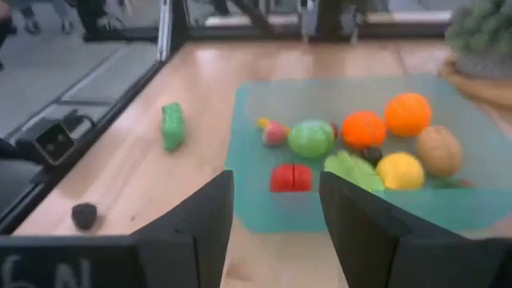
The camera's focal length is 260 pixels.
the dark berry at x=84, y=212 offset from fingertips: 18.3 centimetres left, 10.1 centimetres down, 12.1 centimetres forward
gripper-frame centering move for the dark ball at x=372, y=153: 12.2 centimetres right, 5.9 centimetres down
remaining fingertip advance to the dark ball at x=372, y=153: 17.5 centimetres
